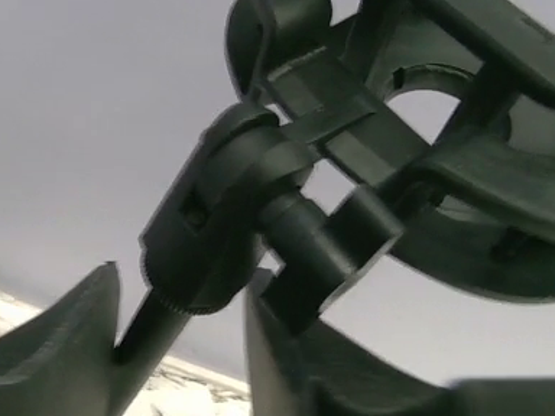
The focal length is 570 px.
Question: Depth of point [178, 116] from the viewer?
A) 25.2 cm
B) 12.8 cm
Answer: A

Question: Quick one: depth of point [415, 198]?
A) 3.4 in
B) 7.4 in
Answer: A

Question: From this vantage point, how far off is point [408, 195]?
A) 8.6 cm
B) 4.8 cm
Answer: A

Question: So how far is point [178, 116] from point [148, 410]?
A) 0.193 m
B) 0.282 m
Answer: A

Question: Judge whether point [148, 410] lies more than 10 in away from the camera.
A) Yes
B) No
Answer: A

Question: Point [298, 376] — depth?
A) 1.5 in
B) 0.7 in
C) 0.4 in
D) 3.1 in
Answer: D

